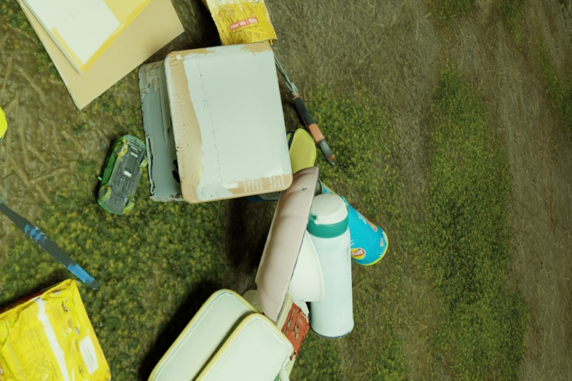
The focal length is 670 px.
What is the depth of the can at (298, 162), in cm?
94.7
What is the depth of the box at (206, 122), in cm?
80.3
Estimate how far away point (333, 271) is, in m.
0.95
